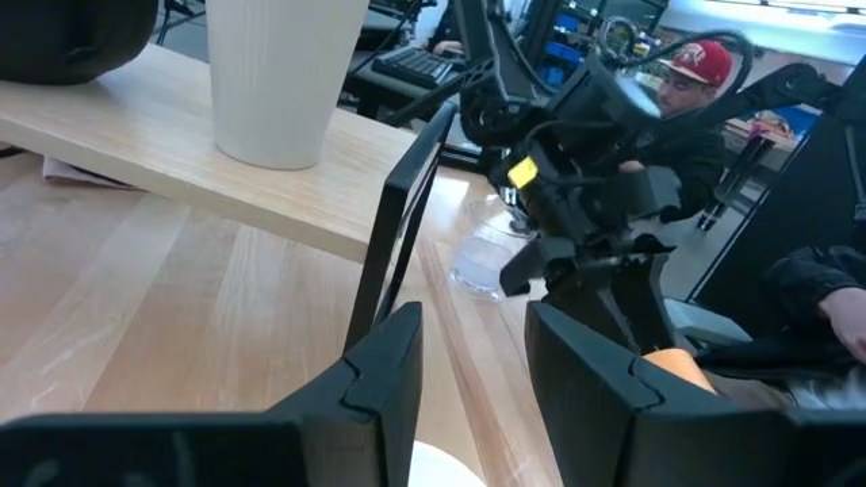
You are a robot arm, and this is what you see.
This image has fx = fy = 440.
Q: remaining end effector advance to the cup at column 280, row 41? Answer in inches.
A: about 4.5 in
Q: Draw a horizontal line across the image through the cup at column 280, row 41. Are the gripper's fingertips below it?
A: yes
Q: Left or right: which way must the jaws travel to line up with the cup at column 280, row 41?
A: left
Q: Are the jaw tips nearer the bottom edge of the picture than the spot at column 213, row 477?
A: no
